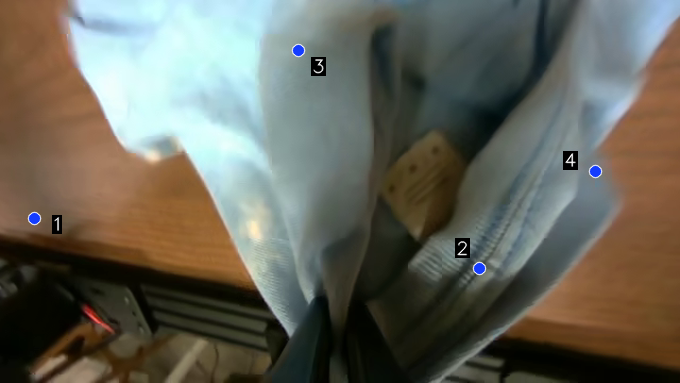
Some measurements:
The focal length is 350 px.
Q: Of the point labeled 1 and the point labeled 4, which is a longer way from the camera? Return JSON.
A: {"estimate": "point labeled 1"}
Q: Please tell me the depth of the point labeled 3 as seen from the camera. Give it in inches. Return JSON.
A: {"estimate_in": 7}
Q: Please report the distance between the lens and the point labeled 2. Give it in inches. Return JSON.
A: {"estimate_in": 7}
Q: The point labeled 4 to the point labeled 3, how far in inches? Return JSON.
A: {"estimate_in": 6}
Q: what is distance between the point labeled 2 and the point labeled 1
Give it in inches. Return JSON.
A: {"estimate_in": 17}
